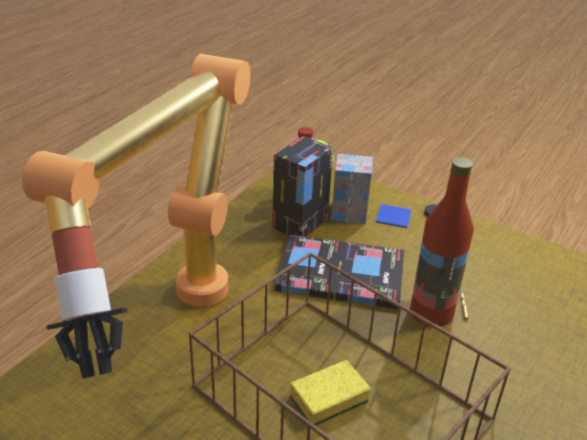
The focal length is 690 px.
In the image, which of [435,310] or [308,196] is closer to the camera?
[435,310]

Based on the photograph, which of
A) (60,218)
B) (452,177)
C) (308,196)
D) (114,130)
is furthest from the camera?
(308,196)

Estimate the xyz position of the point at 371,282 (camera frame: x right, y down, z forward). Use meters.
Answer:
(0.138, 0.112, 1.239)

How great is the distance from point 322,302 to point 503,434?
0.368 meters

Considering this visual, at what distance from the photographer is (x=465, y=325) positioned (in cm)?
118.2

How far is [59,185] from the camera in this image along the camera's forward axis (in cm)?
90.5

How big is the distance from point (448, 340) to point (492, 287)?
0.575 feet

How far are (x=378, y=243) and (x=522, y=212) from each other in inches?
55.92

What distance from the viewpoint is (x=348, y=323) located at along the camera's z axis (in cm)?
115.3

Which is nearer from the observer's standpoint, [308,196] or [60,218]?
[60,218]

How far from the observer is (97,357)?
89.9 cm

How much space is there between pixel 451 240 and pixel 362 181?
0.324 metres

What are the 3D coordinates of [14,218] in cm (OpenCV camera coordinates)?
(-99.5, -0.5, 245.5)

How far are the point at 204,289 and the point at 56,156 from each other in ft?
1.195

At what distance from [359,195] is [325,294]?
9.85 inches

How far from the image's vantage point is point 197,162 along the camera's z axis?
3.592 ft

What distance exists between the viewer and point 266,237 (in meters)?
1.365

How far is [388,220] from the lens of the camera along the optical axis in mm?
1421

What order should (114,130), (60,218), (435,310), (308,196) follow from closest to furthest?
1. (60,218)
2. (114,130)
3. (435,310)
4. (308,196)

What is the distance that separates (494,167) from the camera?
9.403 ft

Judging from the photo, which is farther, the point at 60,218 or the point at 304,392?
the point at 304,392

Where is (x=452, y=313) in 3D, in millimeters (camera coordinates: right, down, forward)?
(269, 157, 1175)

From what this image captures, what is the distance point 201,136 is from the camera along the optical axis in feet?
3.577
